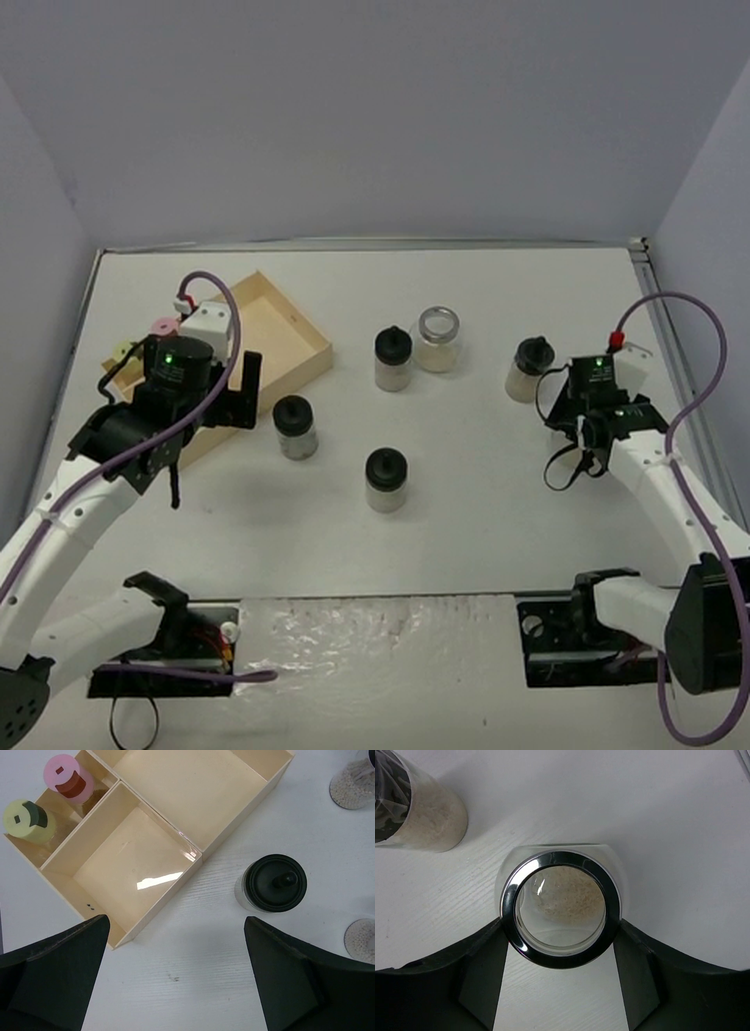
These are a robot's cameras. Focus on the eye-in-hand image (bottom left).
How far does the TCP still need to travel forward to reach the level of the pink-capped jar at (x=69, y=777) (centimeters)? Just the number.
19.2
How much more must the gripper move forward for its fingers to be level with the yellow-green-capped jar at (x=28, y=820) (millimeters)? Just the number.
154
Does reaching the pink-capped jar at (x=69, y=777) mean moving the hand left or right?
left
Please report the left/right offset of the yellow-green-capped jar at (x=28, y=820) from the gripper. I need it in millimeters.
left 180
